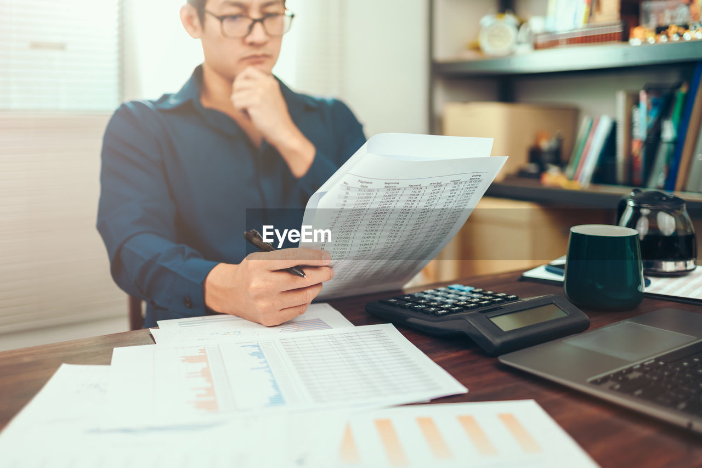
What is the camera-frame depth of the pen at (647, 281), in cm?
99.2
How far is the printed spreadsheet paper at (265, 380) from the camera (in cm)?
54.4
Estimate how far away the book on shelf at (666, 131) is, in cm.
189.6
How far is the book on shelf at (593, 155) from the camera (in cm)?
207.2
